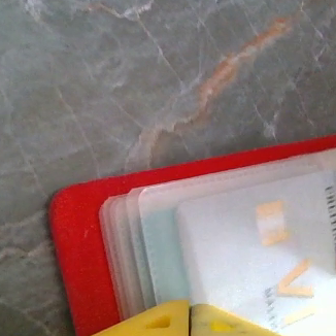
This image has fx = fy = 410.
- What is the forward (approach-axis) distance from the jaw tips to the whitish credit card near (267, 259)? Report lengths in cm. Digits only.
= 1.9
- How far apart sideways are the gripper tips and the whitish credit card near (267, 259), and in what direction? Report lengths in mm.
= 19 right
